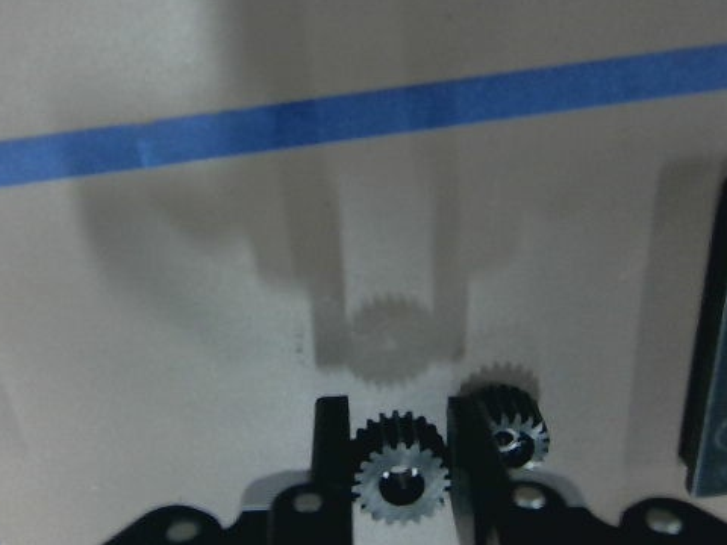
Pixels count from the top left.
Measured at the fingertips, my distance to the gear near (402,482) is 0.4 in.
